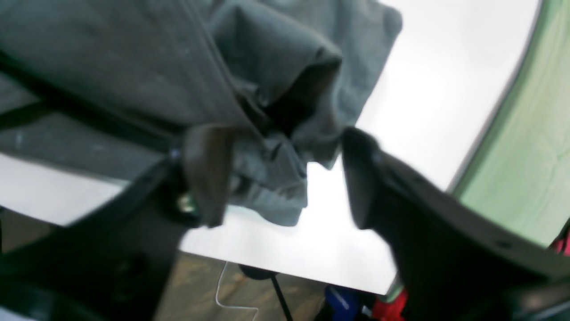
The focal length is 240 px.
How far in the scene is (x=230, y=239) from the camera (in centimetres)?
17.6

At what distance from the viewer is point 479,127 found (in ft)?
0.737

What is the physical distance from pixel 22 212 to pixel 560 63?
45.4 centimetres

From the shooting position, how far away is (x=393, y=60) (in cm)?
17.9

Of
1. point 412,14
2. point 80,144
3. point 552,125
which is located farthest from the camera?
point 552,125

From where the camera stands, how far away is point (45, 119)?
10.8cm

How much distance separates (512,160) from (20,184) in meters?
0.399

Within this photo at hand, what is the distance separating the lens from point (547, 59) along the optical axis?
0.229m

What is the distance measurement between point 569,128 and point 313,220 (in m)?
0.319

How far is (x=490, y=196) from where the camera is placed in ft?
0.830

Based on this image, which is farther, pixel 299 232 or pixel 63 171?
pixel 299 232

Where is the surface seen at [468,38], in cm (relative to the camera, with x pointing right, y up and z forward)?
(14.7, 9.9, 19.5)

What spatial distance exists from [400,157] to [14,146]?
0.785 feet

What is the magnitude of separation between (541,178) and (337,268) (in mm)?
267

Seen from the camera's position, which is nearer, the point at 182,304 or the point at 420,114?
the point at 420,114

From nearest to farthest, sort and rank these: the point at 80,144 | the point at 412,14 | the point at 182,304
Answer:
1. the point at 80,144
2. the point at 412,14
3. the point at 182,304

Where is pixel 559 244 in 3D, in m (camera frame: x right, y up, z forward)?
(0.380, -0.115, 0.330)

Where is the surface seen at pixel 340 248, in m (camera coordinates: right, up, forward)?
(0.047, -0.076, 0.210)

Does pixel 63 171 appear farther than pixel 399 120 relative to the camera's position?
No

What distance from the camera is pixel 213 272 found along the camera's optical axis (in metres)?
0.959

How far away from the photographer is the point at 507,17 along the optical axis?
0.202m

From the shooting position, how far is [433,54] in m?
0.188

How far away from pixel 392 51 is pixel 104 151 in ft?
0.626
